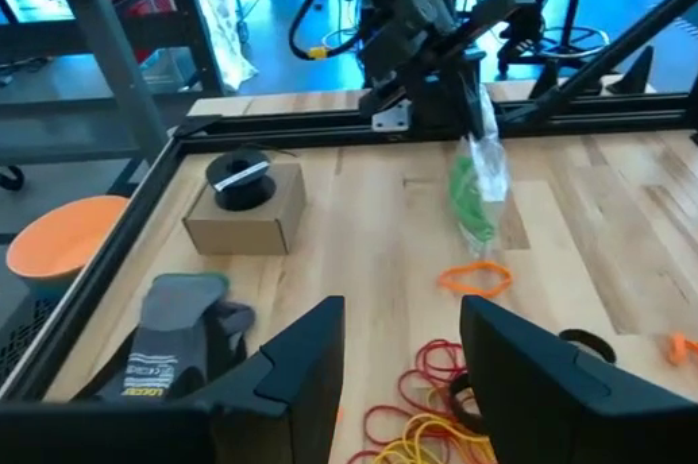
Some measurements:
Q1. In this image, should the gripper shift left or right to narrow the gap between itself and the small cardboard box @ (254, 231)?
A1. left

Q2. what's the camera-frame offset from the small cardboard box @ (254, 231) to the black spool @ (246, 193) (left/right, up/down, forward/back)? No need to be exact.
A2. 8 millimeters left, 39 millimeters up, 2 millimeters back

